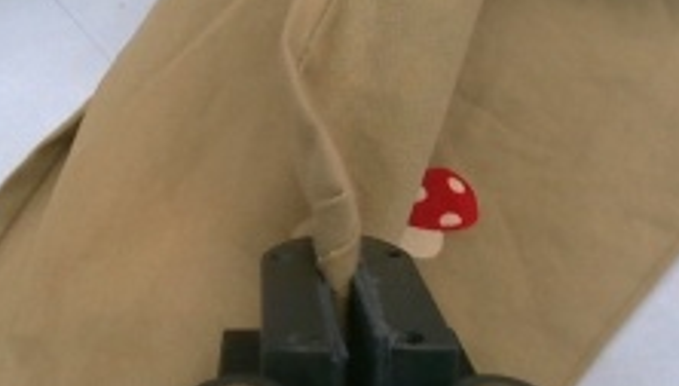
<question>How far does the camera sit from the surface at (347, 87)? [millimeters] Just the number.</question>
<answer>155</answer>
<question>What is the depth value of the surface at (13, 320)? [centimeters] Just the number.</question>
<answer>16.2</answer>
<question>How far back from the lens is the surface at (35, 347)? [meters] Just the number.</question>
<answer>0.157</answer>
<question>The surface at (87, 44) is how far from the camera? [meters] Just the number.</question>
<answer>0.220</answer>
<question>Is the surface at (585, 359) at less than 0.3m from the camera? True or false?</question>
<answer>True</answer>
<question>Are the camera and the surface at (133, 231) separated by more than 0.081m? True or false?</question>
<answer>True</answer>
